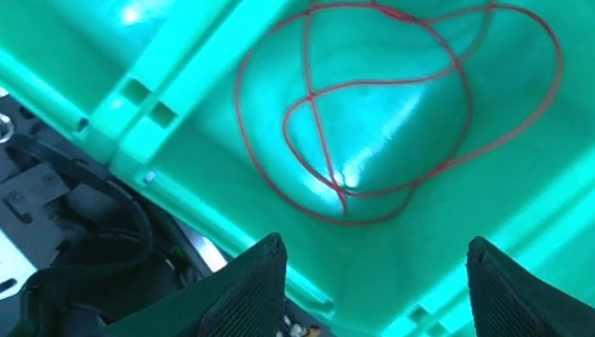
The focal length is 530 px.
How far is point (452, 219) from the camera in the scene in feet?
0.658

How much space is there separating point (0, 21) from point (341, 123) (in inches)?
5.30

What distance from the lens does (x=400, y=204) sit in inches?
9.67

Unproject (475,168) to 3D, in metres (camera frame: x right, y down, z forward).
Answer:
(0.074, 0.000, 0.210)

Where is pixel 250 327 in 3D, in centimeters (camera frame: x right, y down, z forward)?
(-1.0, 3.4, 11.3)

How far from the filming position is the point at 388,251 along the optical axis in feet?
0.749

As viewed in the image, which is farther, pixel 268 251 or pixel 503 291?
pixel 268 251

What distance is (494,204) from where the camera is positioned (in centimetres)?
18.3

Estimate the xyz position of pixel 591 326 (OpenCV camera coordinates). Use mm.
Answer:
(48, 26, 78)

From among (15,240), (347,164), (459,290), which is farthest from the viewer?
(15,240)

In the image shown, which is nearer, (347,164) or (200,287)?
(200,287)

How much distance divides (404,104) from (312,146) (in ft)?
0.154

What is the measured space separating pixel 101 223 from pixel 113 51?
82 mm

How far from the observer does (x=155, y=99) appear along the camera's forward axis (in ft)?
0.533

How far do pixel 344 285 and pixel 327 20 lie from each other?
0.381 feet

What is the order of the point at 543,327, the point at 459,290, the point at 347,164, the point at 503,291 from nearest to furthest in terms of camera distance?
the point at 543,327 < the point at 503,291 < the point at 459,290 < the point at 347,164

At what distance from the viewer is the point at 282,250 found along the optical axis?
154mm

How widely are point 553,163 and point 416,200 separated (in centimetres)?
7.6

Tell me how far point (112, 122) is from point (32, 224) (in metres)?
0.129

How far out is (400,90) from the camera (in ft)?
0.760

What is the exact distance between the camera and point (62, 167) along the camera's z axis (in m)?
0.255

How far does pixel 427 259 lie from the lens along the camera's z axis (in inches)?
7.76

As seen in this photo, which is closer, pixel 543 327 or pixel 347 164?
pixel 543 327
